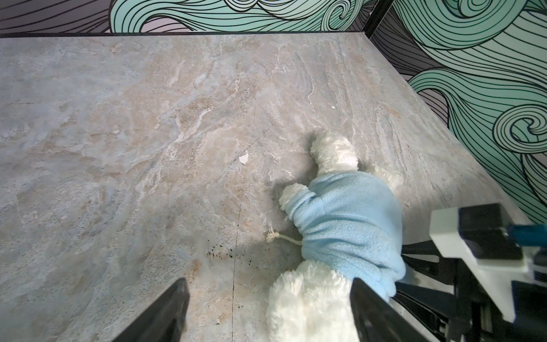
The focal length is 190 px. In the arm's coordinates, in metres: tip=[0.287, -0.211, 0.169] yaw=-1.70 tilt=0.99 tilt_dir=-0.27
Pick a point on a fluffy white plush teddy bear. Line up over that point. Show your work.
Fluffy white plush teddy bear: pixel (344, 213)
Where the gripper would land: (238, 290)
Error right in the picture ≈ 0.108 m
Error up in the picture ≈ 0.070 m
Picture right, in the arm's axes = (cos(yaw), sin(yaw)) = (cos(-1.70), sin(-1.70)) = (-0.129, -0.992)
Picture up, in the arm's axes = (-sin(yaw), cos(yaw)) = (0.992, -0.129)
Move = error right × picture right + error up × picture up = 0.108 × (-0.129, -0.992) + 0.070 × (0.992, -0.129) = (0.056, -0.116) m
Target = tip + move = (0.287, -0.211) + (0.056, -0.116) = (0.343, -0.327) m
Length of the move = √(0.056² + (-0.116)²) = 0.129 m
Already lined up (within 0.02 m)? 0.129 ≥ 0.02, so no
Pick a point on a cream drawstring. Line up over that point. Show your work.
Cream drawstring: pixel (272, 235)
Where the gripper would land: (238, 290)
Error right in the picture ≈ 0.043 m
Error up in the picture ≈ 0.063 m
Picture right, in the arm's axes = (cos(yaw), sin(yaw)) = (cos(-1.70), sin(-1.70)) = (-0.129, -0.992)
Picture up, in the arm's axes = (-sin(yaw), cos(yaw)) = (0.992, -0.129)
Move = error right × picture right + error up × picture up = 0.043 × (-0.129, -0.992) + 0.063 × (0.992, -0.129) = (0.057, -0.051) m
Target = tip + move = (0.287, -0.211) + (0.057, -0.051) = (0.344, -0.262) m
Length of the move = √(0.057² + (-0.051)²) = 0.076 m
Already lined up (within 0.02 m)? 0.076 ≥ 0.02, so no
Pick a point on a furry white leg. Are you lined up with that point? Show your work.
Furry white leg: pixel (333, 151)
Where the gripper would land: (238, 290)
Error right in the picture ≈ 0.128 m
Error up in the picture ≈ 0.173 m
Picture right, in the arm's axes = (cos(yaw), sin(yaw)) = (cos(-1.70), sin(-1.70)) = (-0.129, -0.992)
Picture up, in the arm's axes = (-sin(yaw), cos(yaw)) = (0.992, -0.129)
Move = error right × picture right + error up × picture up = 0.128 × (-0.129, -0.992) + 0.173 × (0.992, -0.129) = (0.155, -0.149) m
Target = tip + move = (0.287, -0.211) + (0.155, -0.149) = (0.442, -0.360) m
Length of the move = √(0.155² + (-0.149)²) = 0.215 m
Lined up (within 0.02 m)? 0.215 ≥ 0.02, so no
